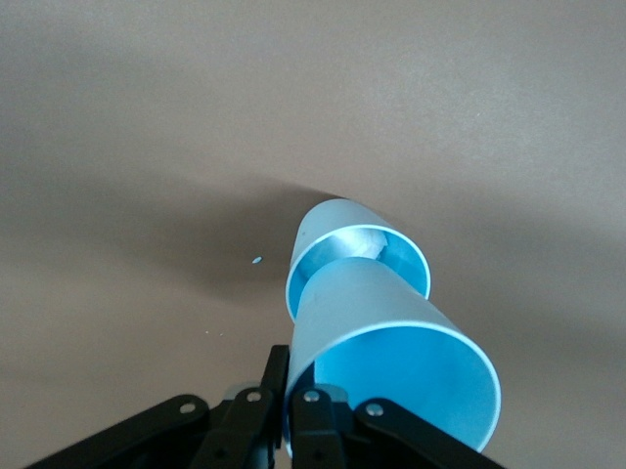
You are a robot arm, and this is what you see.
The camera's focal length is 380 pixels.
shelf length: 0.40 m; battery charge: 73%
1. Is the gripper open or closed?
The gripper looks closed on the wall of the nearer cup.
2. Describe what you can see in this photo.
Two light blue cups are in front of a plain greyish-beige surface, with one partly in front of the other. Black gripper fingers with metal screws reach in from the bottom edge, around the nearer cup. There is a small pale blue speck on the surface to the left of the cups.
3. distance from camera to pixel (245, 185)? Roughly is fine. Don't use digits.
twenty-five centimetres
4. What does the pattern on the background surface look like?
Plain, with soft shadows
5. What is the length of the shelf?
The shelf is 0.40 m long.
